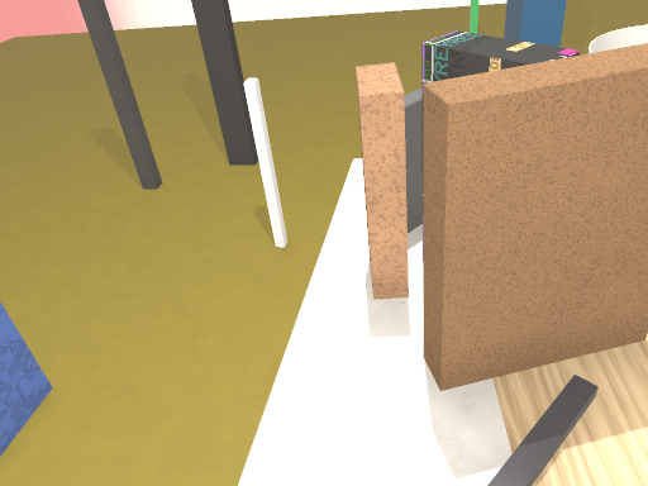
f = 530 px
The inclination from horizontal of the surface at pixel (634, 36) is 87 degrees.
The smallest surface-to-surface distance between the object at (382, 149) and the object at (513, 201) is 58 millimeters.
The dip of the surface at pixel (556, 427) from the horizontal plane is 0 degrees.
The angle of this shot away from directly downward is 55 degrees.
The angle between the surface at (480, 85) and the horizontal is 0 degrees.
